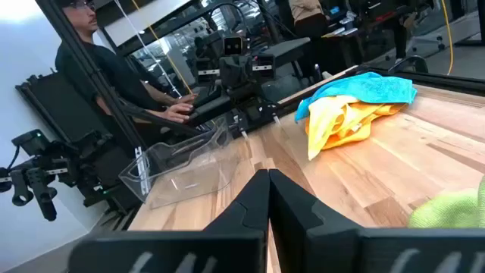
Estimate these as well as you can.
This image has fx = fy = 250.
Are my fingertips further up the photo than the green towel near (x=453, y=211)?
Yes.

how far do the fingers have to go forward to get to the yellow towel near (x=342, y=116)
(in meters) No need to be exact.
The yellow towel near (x=342, y=116): 0.35 m.

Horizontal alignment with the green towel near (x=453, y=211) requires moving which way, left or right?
For the green towel near (x=453, y=211), it's right.

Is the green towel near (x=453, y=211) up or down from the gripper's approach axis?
Shift down.

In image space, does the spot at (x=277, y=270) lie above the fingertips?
No.

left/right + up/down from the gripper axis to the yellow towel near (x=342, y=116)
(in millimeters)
It's 168 mm right and 69 mm down.

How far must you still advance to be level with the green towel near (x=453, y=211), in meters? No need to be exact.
That'd be 0.10 m.

